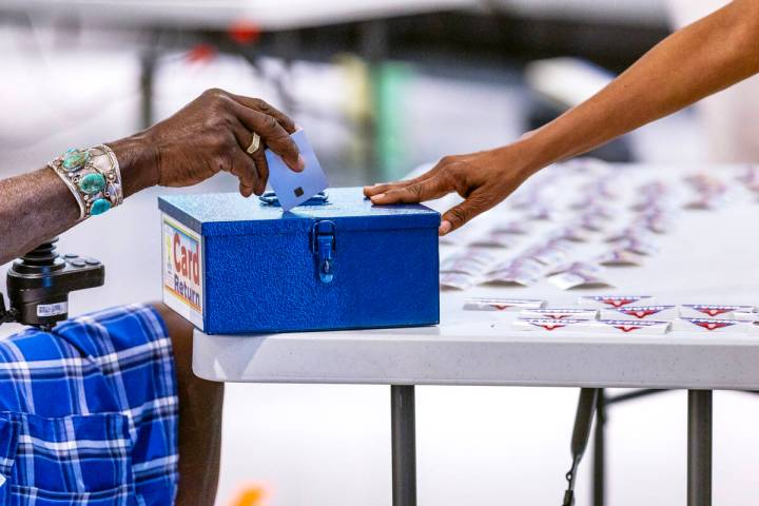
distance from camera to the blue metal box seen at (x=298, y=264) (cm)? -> 184.5 cm
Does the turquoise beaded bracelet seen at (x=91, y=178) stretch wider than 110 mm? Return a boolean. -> False
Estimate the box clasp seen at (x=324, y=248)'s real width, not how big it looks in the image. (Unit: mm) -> 25 mm
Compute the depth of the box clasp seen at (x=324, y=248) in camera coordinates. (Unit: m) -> 1.838 m
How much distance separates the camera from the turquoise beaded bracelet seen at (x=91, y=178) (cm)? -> 193.9 cm
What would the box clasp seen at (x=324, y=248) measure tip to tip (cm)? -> 6.2 cm
